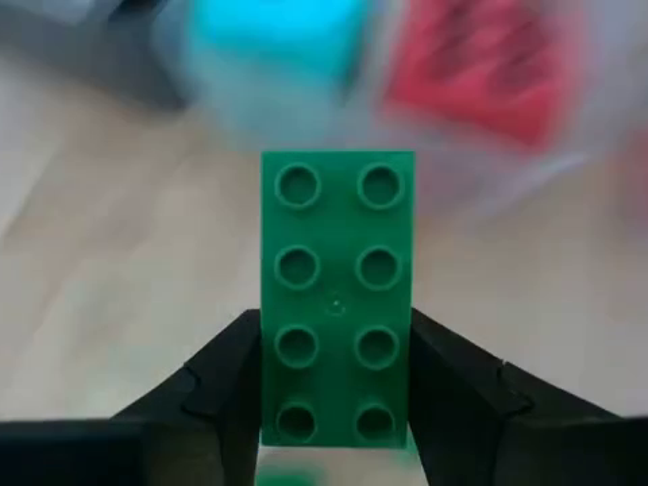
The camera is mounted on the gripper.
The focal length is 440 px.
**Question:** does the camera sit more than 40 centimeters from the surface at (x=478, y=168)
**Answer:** no

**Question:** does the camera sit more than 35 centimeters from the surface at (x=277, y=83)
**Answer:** no

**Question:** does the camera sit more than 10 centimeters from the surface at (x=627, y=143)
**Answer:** yes

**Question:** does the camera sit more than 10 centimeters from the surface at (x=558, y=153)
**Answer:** yes

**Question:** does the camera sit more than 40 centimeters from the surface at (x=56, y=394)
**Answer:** no

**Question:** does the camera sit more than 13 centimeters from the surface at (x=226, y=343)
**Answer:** no

